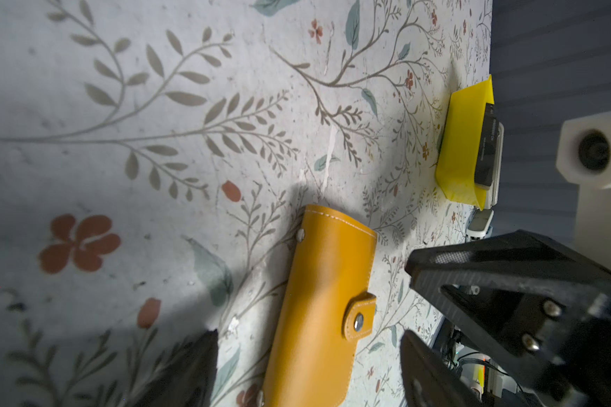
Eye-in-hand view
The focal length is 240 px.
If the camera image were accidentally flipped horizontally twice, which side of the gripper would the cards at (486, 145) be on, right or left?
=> right
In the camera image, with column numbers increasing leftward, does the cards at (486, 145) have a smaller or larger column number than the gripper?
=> smaller
